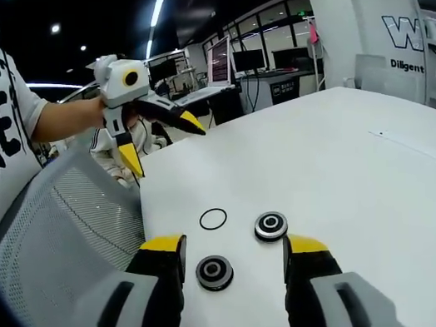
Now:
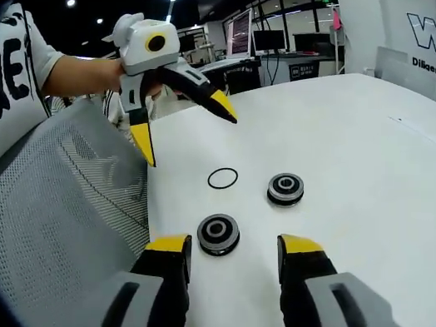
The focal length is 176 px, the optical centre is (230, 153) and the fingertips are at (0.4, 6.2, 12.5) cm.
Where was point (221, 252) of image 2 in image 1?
[218, 287]
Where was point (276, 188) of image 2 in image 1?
[262, 227]
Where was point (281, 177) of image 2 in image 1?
[266, 216]
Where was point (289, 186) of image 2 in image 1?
[274, 225]
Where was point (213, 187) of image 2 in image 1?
[205, 228]
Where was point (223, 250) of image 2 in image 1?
[220, 286]
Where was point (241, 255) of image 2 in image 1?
[236, 290]
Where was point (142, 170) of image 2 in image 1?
[137, 212]
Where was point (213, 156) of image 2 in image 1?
[202, 195]
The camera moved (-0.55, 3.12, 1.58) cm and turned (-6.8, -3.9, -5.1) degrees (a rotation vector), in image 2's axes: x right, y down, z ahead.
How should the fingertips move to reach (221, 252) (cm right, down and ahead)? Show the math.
Match in image 1: (218, 287)
Lens distortion: too large to triangulate
Depth ≈ 14.8 cm
Right of the camera ≈ -0.8 cm
Down from the camera ≈ 9.3 cm
From the fingertips = (right, down, depth) - fingertips = (-0.8, 9.3, 14.8) - (0.4, 6.2, 12.5) = (-1.2, 3.1, 2.3) cm
Would the fingertips close on that exact spot? no
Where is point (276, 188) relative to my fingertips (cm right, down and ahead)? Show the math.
Match in image 1: (262, 227)
Lens distortion: too large to triangulate
Depth ≈ 19.2 cm
Right of the camera ≈ 5.3 cm
Down from the camera ≈ 3.9 cm
From the fingertips = (right, down, depth) - fingertips = (5.3, 3.9, 19.2) - (0.4, 6.2, 12.5) = (4.9, -2.3, 6.7) cm
Would the fingertips close on that exact spot? no
